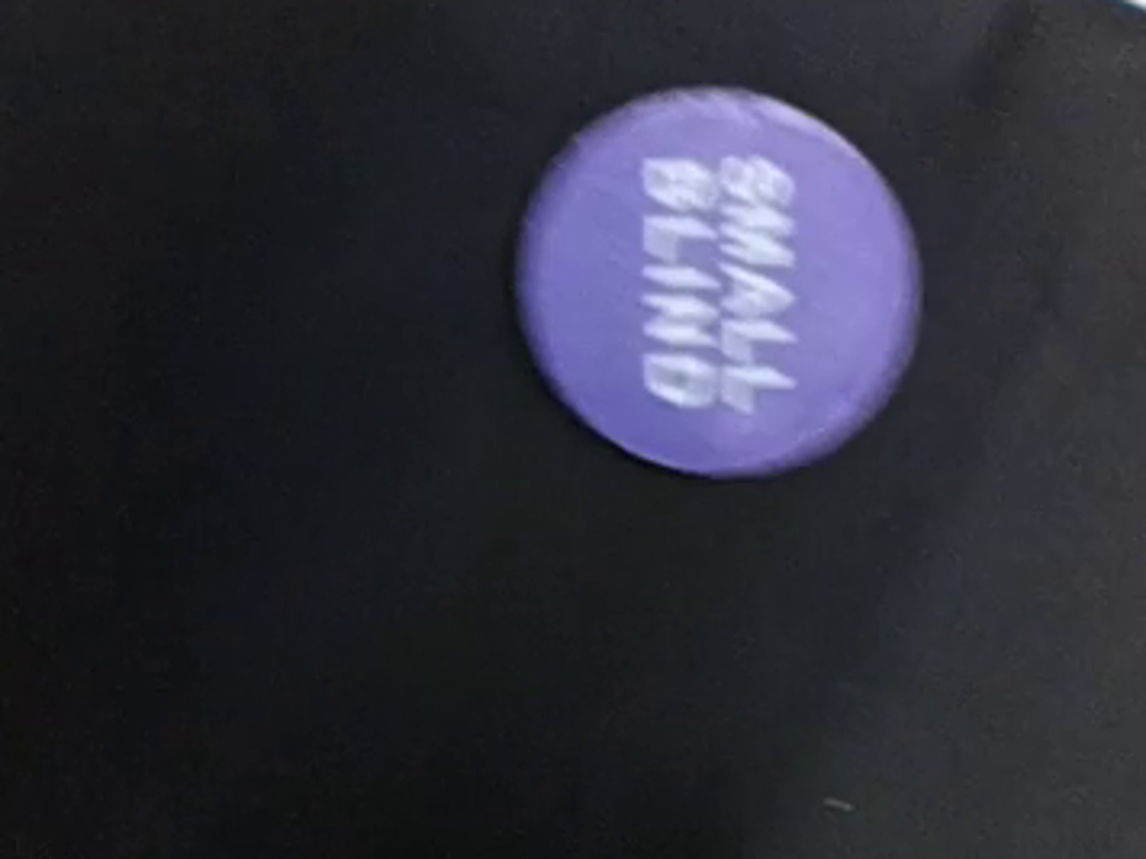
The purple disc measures 2 in across.
